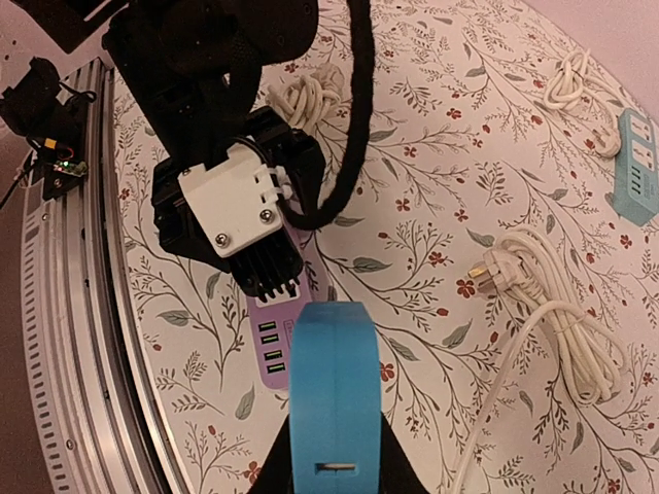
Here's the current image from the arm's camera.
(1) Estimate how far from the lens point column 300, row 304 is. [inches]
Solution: 10.0 in
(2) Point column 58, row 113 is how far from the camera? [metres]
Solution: 0.343 m
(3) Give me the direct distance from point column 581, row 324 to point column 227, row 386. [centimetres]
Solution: 29.1 cm
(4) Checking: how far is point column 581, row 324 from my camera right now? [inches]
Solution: 9.0 in
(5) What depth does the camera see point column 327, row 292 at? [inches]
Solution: 11.2 in
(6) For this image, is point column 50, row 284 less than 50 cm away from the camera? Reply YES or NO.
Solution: YES
